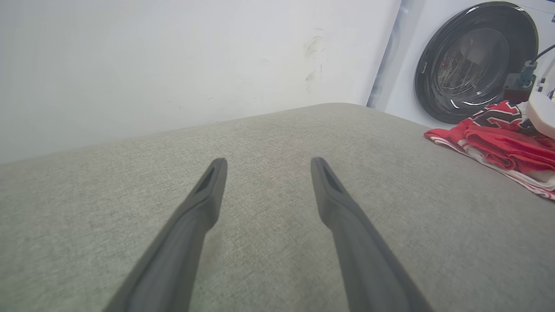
**Check if the white wall at (173, 56) is closer to camera than the garment at (498, 143). True or false?**
false

**Estimate depth: the round dark door at (472, 61). (in cm)**
77.0 cm

**What's the depth of the spot at (370, 217) in this frame? (in cm)**
16.9 cm

